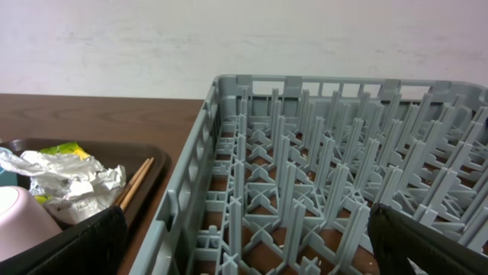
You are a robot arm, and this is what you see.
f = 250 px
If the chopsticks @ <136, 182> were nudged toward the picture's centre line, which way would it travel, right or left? right
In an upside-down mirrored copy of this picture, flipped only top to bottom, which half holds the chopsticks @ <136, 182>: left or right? left
